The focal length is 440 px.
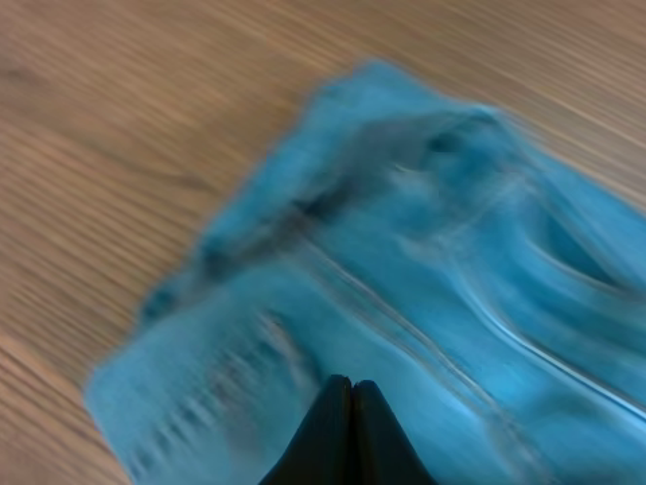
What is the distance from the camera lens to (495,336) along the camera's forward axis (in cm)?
20.2

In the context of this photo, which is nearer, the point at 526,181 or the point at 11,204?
the point at 526,181

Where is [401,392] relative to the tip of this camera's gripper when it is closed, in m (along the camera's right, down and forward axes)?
(0.032, 0.037, 0.110)

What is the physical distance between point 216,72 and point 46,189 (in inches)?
4.28

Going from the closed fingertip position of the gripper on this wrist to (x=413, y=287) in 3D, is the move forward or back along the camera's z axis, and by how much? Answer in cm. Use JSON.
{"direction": "forward", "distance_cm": 11.3}

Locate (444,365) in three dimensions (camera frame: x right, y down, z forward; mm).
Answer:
(58, 59, 204)

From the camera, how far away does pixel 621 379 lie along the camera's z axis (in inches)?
7.66

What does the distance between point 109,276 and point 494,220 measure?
0.643 ft

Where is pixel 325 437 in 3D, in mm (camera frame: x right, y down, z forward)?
(0, 30, 67)

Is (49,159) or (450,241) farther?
(49,159)

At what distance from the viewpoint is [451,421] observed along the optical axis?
202mm

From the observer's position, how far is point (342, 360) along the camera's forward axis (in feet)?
0.68

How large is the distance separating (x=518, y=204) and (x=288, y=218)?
11.2 cm

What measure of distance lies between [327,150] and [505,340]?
126 mm

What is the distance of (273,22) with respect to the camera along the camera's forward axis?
0.23 meters

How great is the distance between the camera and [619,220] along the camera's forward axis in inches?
7.89

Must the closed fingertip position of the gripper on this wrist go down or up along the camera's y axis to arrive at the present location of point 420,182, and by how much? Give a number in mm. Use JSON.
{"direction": "up", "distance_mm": 63}

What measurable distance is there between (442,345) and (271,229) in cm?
10.0

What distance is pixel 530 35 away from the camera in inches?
8.21

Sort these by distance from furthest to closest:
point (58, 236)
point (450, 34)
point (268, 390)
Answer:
point (58, 236), point (450, 34), point (268, 390)

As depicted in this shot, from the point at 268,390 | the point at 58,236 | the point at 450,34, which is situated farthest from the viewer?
the point at 58,236

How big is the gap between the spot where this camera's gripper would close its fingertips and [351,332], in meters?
0.12

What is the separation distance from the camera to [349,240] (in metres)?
0.21

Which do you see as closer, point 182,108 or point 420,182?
point 420,182

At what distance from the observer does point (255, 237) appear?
0.22 m

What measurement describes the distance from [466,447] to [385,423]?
0.16 meters

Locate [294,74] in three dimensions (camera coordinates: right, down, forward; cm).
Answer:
(-1.4, -8.5, 22.3)
